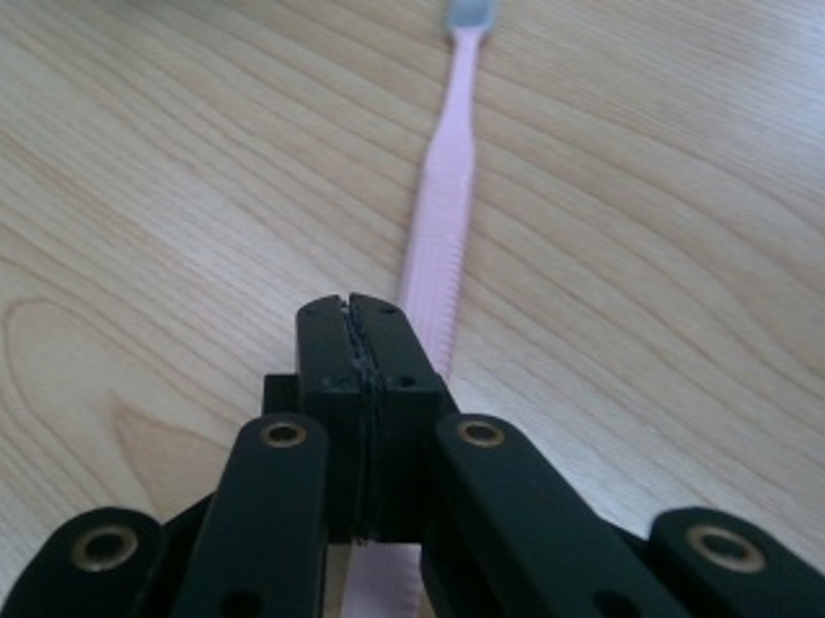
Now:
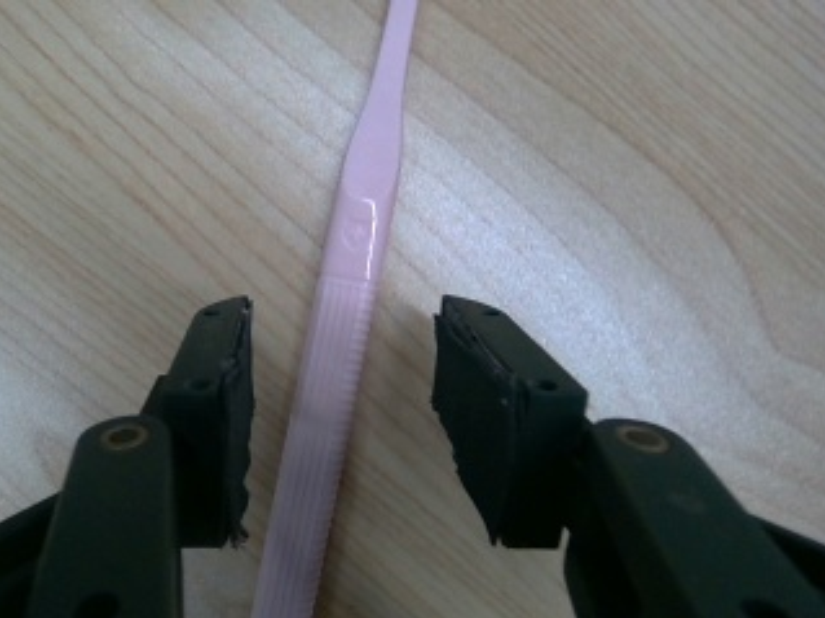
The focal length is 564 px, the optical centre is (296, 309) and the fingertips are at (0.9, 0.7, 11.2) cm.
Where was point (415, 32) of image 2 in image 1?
[474, 87]
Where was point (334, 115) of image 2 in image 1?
[412, 141]
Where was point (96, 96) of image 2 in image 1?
[210, 138]
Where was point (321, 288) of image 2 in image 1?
[413, 247]
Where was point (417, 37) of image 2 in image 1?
[476, 91]
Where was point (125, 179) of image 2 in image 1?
[231, 192]
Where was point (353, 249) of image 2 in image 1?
[441, 215]
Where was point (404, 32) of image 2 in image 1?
[466, 85]
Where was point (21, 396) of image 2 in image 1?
[108, 373]
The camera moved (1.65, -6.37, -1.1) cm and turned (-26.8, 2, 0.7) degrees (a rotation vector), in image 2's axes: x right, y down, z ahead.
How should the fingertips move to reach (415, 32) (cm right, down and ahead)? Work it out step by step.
Same point in image 1: (474, 87)
Lens distortion: small
Corrected for the turn = (474, 87) rotated by (26.8, -2, -0.7) degrees = (512, -320)
Parallax in y = -320 - 32 = -352 px
Pixels from centre = -320 - 309 = -629 px
Depth = (focal length * move down - pixels from centre * move ahead) / parallax = (564 * (-6.37) - (-629) * (-1.1)) / (-352) = (-3592.68 - 691.9) / (-352) = -4284.58 / (-352) = 12.2 cm
Right of the camera = (x - centre x) * depth / focal length = (415 - 296) * 12.2 / 564 = 2.6 cm
Down from the camera = (y - centre y) * depth / focal length = (32 - 309) * 12.2 / 564 = -6.0 cm
Offset = (right, down, depth) - fingertips = (2.6, -6.0, 12.2) - (0.9, 0.7, 11.2) = (1.7, -6.7, 1.0) cm
Between the fingers? no
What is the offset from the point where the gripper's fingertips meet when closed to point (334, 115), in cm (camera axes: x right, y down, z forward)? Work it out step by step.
Same point in image 1: (412, 141)
Lens distortion: small
Corrected for the turn = (412, 141) rotated by (26.8, -2, -0.7) degrees = (420, -223)
Parallax in y = -223 - 115 = -338 px
Pixels from centre = -223 - 309 = -532 px
Depth = (focal length * move down - pixels from centre * move ahead) / parallax = (564 * (-6.37) - (-532) * (-1.1)) / (-338) = (-3592.68 - 585.2) / (-338) = -4177.88 / (-338) = 12.4 cm
Right of the camera = (x - centre x) * depth / focal length = (334 - 296) * 12.4 / 564 = 0.8 cm
Down from the camera = (y - centre y) * depth / focal length = (115 - 309) * 12.4 / 564 = -4.3 cm
Offset = (right, down, depth) - fingertips = (0.8, -4.3, 12.4) - (0.9, 0.7, 11.2) = (-0.1, -5.0, 1.2) cm
Between the fingers? no
